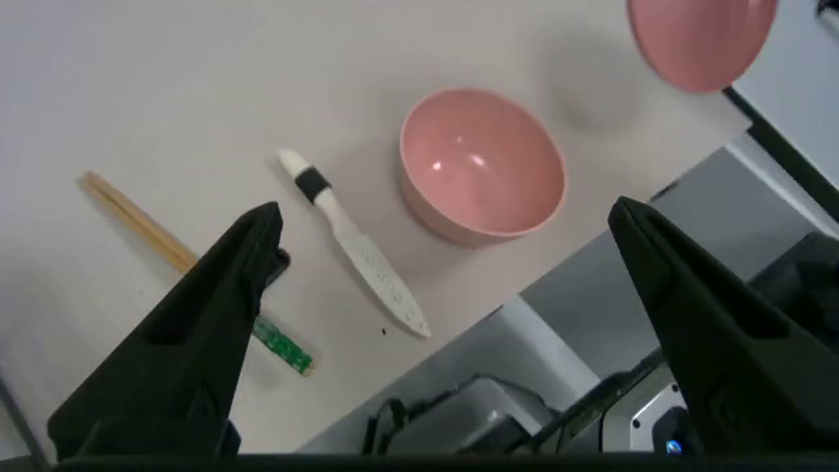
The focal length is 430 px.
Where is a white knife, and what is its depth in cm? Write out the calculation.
Position in the image: (365, 256)
Opposite edges: (285, 149), (426, 337)
Apparent size = sqrt((426 - 285)^2 + (337 - 149)^2) = 235 px
True size ≈ 20.3 cm
Distance = focal length * true size / apparent size = 430 * 20.3 / 235 = 37.1 cm
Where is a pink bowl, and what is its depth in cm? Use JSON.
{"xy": [481, 159], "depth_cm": 41.7}
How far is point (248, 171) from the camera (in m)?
0.371
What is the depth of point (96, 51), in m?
0.382
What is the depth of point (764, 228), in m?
0.635
